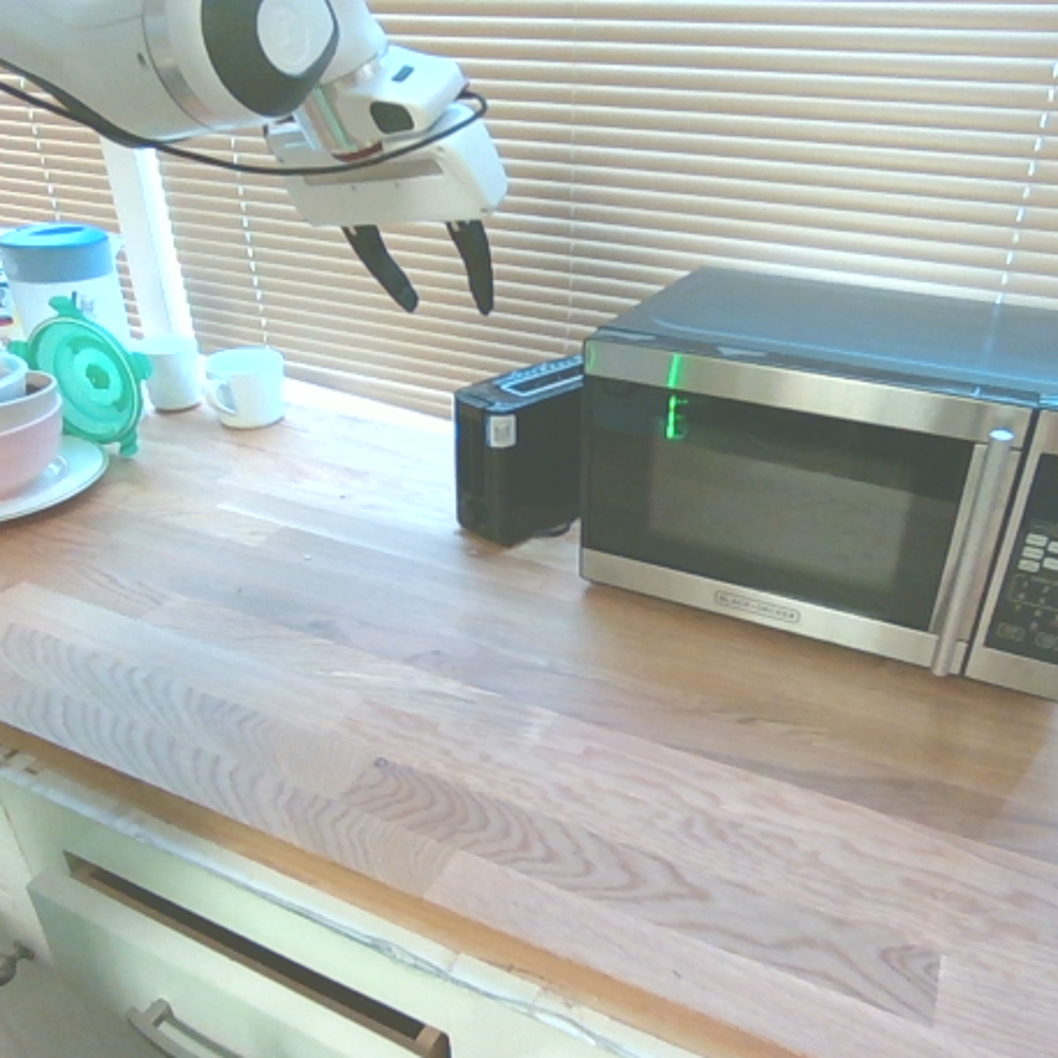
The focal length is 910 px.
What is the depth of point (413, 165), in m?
0.69
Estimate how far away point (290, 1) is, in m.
0.55
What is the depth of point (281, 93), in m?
0.56
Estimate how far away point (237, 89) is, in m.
0.55
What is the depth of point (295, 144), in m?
0.72
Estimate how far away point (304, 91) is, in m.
0.58
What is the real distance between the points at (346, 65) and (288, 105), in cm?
8.0
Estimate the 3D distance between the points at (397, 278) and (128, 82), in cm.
27.4
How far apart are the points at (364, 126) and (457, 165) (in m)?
0.07
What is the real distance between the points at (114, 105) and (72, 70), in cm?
2.8
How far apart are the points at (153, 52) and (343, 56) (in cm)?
12.9
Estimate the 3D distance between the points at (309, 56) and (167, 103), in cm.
9.4
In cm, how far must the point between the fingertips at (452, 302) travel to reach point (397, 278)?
5.2
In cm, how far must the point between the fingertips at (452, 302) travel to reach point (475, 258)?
7.8
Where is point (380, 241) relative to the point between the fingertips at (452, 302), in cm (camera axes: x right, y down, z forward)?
-5.8, -4.3, -3.2
